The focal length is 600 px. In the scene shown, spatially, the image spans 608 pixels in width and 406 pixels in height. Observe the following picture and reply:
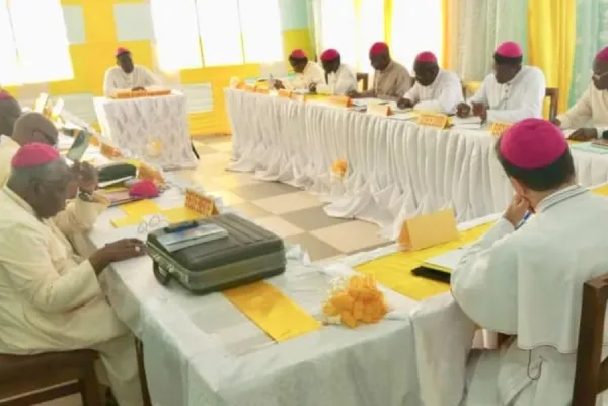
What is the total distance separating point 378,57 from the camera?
5645mm

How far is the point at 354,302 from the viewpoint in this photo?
142cm

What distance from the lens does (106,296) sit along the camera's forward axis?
2025 mm

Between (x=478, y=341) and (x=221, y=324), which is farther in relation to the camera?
(x=478, y=341)

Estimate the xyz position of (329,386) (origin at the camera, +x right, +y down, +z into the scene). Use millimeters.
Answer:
(57, 406, 1327)

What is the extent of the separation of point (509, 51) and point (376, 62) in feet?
5.89

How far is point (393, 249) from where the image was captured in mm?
1882

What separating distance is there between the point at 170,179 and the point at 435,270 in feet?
5.46

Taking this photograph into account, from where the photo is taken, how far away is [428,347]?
143 cm

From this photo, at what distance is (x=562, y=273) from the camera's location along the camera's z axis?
4.17 feet

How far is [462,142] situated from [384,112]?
0.90m

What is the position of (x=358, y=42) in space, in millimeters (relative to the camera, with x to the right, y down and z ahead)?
(694, -2057, 7652)

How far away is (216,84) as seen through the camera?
851cm

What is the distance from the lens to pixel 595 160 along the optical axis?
274cm

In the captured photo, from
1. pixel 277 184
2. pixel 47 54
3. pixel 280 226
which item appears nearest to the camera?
pixel 280 226

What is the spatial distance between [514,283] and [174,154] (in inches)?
222

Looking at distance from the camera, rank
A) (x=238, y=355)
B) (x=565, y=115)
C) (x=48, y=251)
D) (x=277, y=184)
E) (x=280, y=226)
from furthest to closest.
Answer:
(x=277, y=184) → (x=280, y=226) → (x=565, y=115) → (x=48, y=251) → (x=238, y=355)

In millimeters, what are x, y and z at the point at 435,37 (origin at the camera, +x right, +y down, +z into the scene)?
(1375, -1737, 6262)

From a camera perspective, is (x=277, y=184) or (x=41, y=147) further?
(x=277, y=184)

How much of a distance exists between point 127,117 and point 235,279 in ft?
16.4

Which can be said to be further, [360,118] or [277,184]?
[277,184]

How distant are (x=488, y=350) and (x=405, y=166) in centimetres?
252

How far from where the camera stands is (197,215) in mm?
2373
